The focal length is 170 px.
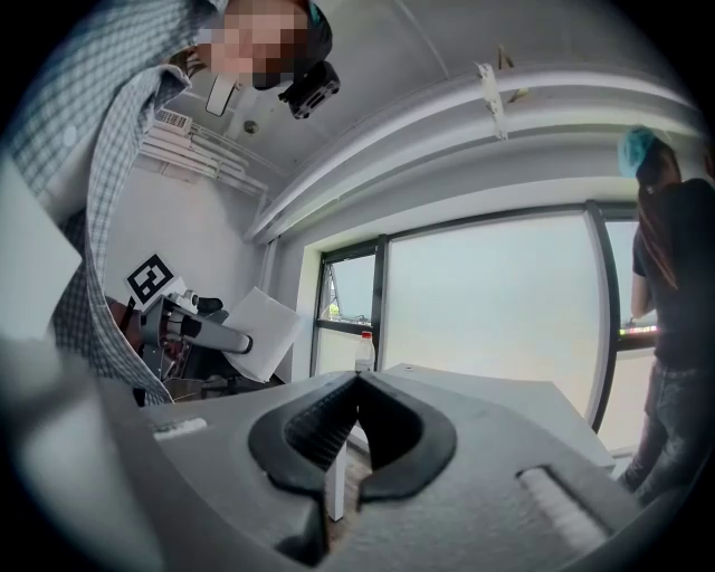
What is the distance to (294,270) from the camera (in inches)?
76.05

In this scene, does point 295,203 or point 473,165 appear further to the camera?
point 295,203

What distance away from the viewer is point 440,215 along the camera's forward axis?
1094mm

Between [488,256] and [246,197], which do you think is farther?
[246,197]

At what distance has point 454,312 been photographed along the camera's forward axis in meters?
1.109

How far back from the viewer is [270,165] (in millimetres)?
2111

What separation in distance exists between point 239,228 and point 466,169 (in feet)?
9.102

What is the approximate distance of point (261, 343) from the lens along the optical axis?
19.5 centimetres

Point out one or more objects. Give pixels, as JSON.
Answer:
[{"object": "packet", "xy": [265, 332]}]

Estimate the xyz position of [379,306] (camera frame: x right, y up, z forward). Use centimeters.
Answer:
(16.8, -18.5, 140.3)

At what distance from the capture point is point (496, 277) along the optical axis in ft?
3.140

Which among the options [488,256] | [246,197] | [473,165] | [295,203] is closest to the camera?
[473,165]

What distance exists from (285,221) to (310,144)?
4.069ft

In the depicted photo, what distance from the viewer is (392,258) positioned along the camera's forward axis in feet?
4.975

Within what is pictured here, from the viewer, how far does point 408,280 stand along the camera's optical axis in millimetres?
1384

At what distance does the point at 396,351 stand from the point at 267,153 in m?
3.048

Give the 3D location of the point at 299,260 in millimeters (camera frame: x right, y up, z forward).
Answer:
(-688, 277, 1887)

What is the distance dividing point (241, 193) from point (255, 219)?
67.2cm
